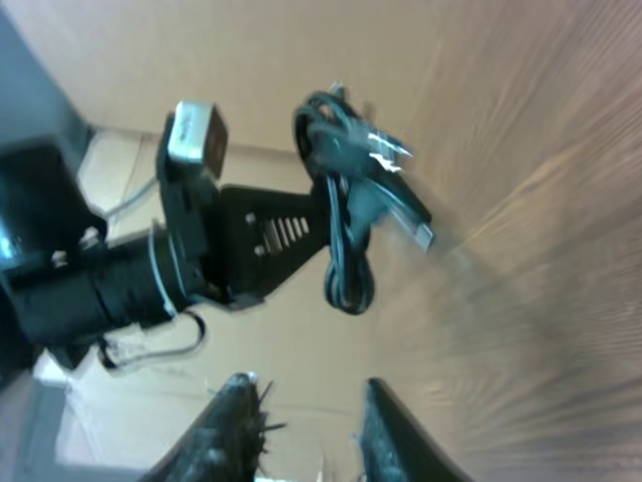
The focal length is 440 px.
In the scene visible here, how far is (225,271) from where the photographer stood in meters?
0.25

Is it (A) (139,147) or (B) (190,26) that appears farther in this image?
(A) (139,147)

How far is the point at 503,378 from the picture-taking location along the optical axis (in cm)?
40.1

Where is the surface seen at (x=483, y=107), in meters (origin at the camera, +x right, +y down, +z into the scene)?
(0.185, -0.152, 0.493)

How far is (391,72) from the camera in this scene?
799 millimetres

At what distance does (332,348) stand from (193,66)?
0.68 meters

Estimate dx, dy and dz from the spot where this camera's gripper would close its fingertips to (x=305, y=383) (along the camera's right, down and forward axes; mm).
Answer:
(-34, 288, 890)

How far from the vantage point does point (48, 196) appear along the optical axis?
235 mm

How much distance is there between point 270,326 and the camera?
102.7cm

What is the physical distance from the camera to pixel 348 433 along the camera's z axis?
95.6 cm

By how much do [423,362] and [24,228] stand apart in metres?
0.55

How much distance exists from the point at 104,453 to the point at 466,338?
82.2 cm

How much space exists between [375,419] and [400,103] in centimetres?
87.4

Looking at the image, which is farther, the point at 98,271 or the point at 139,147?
the point at 139,147

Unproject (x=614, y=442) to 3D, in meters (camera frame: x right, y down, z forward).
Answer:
(0.176, 0.121, 0.259)

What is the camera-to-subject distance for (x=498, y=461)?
0.40 metres

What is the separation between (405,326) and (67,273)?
2.016 ft

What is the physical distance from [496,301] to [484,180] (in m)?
0.14

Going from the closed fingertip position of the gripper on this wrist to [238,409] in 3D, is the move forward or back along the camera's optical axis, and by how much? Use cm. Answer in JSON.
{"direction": "back", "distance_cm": 2.0}

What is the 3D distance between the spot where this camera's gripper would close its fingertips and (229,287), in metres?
0.16

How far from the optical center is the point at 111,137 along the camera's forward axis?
45.76 inches

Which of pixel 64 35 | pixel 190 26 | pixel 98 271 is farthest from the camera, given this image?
pixel 64 35

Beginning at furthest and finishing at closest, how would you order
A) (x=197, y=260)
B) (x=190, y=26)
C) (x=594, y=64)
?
(x=190, y=26) → (x=594, y=64) → (x=197, y=260)

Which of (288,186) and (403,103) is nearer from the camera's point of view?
(403,103)

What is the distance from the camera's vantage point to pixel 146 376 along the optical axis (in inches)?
38.01

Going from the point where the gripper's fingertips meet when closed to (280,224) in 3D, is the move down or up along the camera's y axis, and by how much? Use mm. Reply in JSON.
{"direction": "up", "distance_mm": 45}

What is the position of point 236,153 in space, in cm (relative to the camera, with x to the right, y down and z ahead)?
(-22.6, -23.3, 115.2)
